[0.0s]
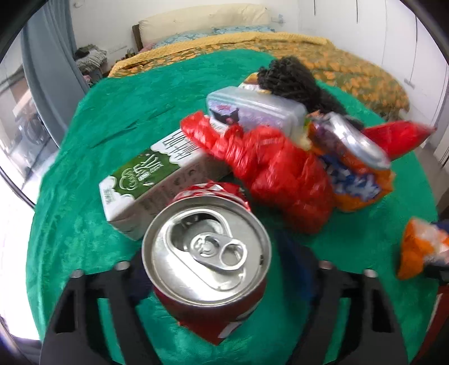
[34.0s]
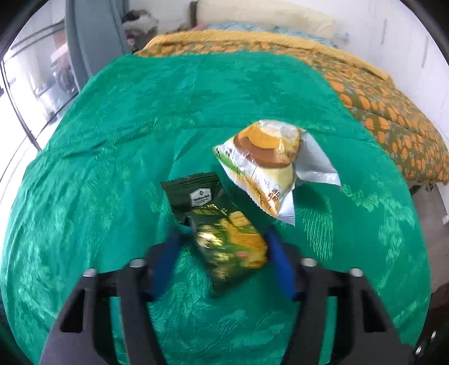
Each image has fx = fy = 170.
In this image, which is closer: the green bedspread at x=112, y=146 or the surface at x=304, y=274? the surface at x=304, y=274
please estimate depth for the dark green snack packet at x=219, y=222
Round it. 0.11 m
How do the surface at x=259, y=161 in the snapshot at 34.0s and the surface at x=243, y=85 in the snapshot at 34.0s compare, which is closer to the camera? the surface at x=259, y=161 in the snapshot at 34.0s
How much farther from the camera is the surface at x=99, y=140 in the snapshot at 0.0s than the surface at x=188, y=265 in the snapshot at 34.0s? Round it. 0.13 m
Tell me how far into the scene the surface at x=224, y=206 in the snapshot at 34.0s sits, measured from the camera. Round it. 0.12 m
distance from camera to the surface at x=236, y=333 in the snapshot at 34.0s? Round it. 0.08 m
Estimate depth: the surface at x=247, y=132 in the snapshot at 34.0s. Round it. 0.12 m
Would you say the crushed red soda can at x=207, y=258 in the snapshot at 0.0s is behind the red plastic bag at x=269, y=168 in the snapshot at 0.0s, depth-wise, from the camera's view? no
